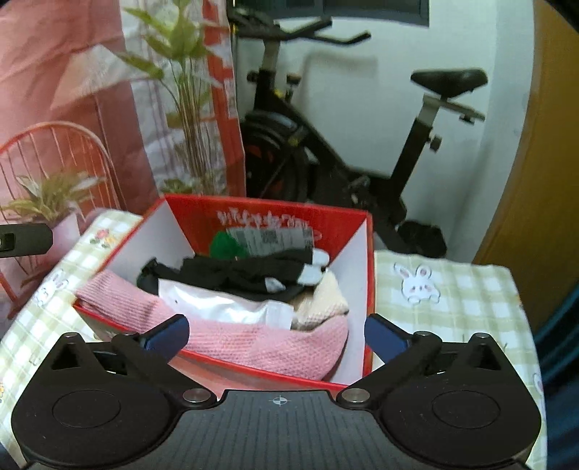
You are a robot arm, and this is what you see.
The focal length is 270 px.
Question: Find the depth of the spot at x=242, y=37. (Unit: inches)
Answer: ~23.9 in

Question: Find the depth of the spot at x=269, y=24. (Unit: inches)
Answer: ~29.2 in

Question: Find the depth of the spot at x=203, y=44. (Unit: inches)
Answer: ~24.7 in

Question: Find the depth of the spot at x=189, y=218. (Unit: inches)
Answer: ~16.0 in

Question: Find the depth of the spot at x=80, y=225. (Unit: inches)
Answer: ~22.1 in

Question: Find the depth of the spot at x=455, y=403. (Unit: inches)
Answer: ~1.8 in

